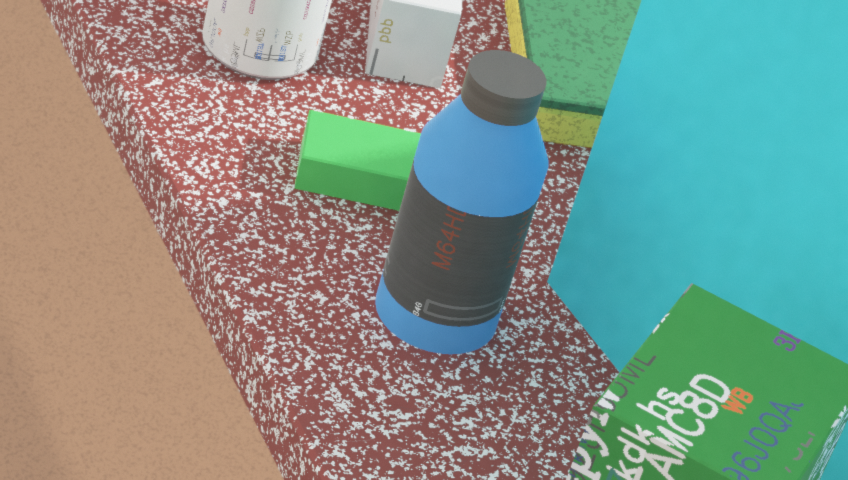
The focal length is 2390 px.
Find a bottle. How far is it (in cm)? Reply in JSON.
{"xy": [466, 209], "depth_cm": 90.1}
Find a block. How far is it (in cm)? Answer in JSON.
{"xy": [355, 160], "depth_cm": 100.0}
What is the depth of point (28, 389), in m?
2.057
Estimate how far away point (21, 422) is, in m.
2.025
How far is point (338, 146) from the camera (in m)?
1.005
